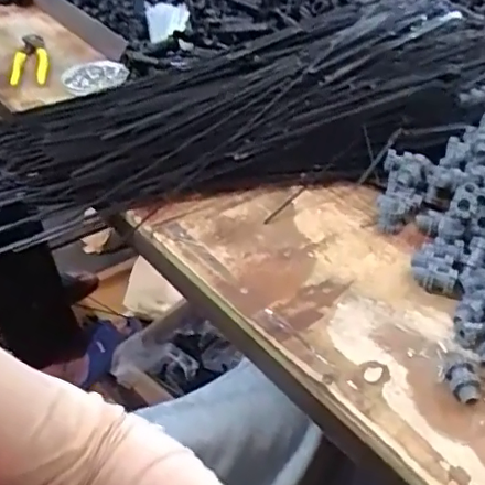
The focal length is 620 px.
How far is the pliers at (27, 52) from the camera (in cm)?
92.0
